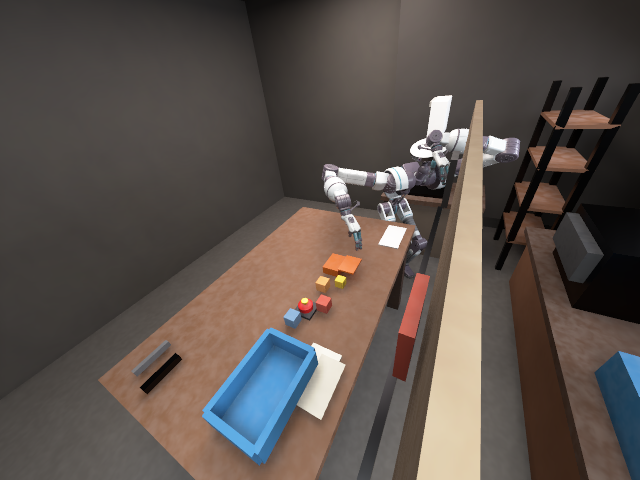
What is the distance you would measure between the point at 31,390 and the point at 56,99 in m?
2.312

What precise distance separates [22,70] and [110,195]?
95.9cm

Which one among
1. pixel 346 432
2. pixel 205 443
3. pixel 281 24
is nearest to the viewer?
pixel 205 443

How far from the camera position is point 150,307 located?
252.4 centimetres

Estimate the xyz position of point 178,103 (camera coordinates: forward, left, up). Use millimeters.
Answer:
(2572, 1538, 1483)

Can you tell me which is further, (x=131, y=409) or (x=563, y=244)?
(x=563, y=244)

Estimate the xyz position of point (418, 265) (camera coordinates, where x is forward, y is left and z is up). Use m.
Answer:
(2.630, -1.094, -0.283)

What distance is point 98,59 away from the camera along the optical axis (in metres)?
1.968

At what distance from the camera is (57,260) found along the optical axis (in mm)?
1996

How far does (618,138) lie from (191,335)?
142.68 inches

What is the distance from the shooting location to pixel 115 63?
2.065m

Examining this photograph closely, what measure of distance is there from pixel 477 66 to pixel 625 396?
2627 mm

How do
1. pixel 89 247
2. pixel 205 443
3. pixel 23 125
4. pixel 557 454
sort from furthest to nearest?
pixel 89 247
pixel 23 125
pixel 557 454
pixel 205 443

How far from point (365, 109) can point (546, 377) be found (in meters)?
3.045

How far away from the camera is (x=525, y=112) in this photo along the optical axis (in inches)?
88.71

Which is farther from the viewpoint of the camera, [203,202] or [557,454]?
[203,202]

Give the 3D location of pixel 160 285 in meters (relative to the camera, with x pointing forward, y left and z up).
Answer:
(2.798, 1.886, -0.538)

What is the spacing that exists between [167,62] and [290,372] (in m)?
3.101

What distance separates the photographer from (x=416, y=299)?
514 mm

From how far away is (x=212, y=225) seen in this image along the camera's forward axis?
10.704ft

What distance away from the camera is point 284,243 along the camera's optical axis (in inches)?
68.82

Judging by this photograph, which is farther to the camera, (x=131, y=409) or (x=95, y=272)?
(x=95, y=272)

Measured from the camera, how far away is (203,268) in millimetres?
2980
